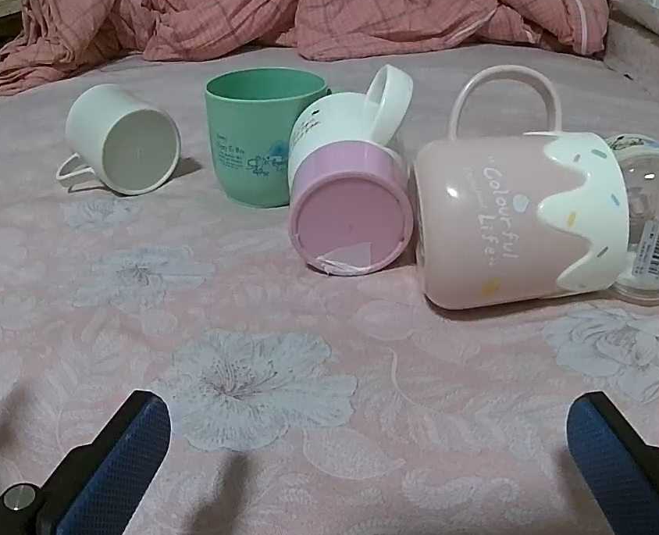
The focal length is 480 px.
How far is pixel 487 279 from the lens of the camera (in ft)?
0.64

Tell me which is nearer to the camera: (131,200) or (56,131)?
(131,200)

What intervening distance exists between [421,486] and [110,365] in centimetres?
13.9

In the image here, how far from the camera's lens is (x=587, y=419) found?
95 mm

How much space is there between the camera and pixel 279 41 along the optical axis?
3.198 ft

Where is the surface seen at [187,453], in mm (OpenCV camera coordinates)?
(-50, 64, 152)

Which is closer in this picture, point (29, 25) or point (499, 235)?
point (499, 235)

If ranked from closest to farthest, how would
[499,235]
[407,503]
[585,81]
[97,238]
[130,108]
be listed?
[407,503], [499,235], [97,238], [130,108], [585,81]

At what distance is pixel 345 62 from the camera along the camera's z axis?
0.81 m

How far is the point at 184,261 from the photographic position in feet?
0.89

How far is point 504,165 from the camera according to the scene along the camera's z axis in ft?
0.62

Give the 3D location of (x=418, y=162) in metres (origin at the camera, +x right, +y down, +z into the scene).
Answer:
(0.040, -0.047, 0.209)

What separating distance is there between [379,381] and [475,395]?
0.04 m

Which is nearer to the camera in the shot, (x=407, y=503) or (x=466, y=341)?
(x=407, y=503)

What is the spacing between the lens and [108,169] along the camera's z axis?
34.5 centimetres

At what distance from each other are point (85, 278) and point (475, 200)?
0.22m

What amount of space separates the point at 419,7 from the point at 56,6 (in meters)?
0.85

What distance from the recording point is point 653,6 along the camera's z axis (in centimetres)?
67.6

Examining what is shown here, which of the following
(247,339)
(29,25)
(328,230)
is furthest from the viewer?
(29,25)

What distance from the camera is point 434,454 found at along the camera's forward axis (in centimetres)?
14.7

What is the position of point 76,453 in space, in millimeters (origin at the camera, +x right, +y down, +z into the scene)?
(-51, 37, 81)

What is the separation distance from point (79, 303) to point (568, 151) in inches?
10.16

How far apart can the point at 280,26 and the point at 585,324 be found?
97.6cm
